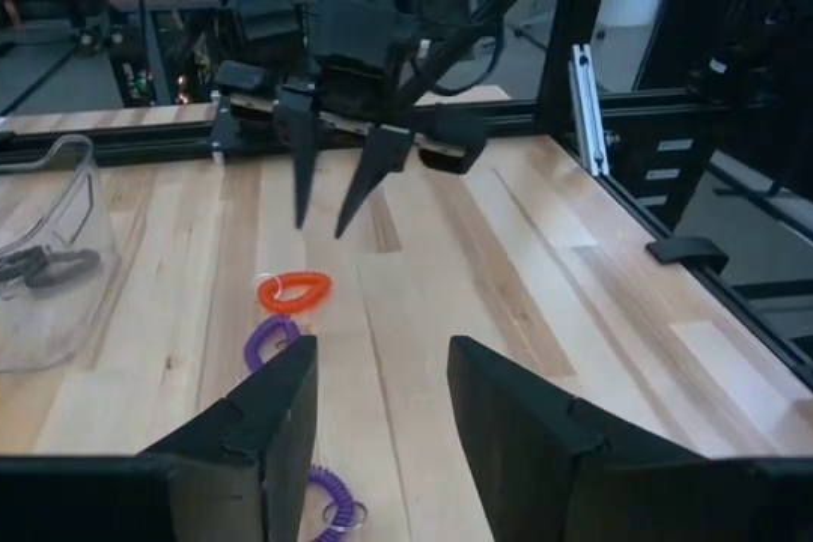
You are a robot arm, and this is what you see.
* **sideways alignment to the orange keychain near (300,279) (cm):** left by 4.6
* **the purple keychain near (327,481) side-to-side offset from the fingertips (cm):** left by 1.9
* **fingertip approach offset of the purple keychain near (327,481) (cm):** 12.5
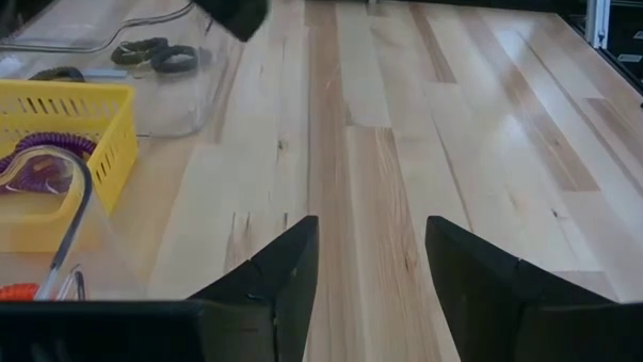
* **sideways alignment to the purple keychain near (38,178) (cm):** left by 22.4
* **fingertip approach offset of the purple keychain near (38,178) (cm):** 12.6
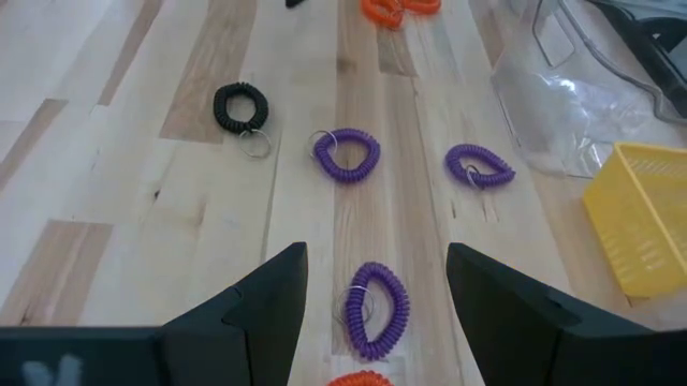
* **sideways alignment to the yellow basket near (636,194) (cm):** right by 18.9
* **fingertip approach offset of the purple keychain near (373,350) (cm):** 5.6
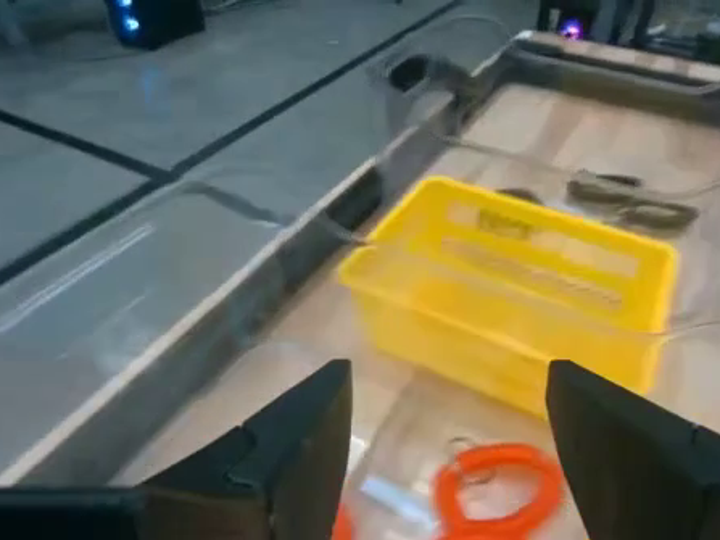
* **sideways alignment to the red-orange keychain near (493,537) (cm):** right by 2.7
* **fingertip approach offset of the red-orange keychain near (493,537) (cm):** 7.7
